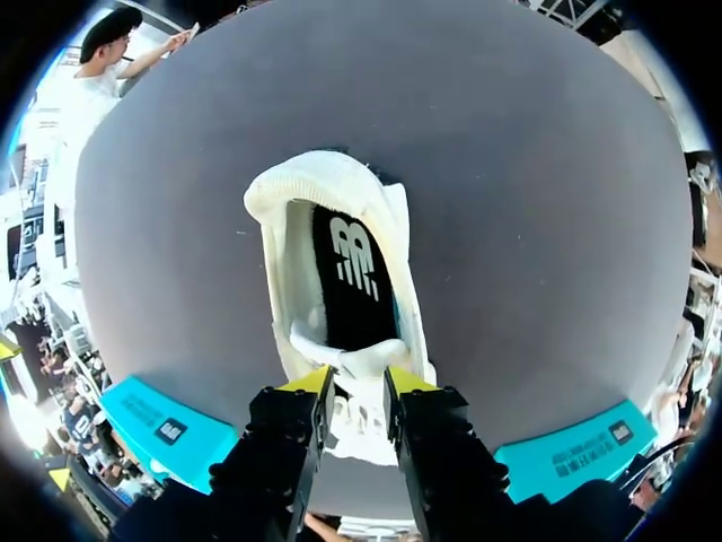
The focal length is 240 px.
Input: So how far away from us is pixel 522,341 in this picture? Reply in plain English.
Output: Roughly 0.198 m.
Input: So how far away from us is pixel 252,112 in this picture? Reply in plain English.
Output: Roughly 0.183 m.
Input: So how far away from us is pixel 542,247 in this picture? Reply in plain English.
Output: Roughly 0.176 m.
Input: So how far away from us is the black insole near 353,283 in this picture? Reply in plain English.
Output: Roughly 0.169 m.
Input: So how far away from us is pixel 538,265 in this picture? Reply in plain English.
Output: Roughly 0.180 m.
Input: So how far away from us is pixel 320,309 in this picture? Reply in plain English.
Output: Roughly 0.179 m.
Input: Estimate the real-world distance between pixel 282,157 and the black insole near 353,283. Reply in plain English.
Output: roughly 0.134 m
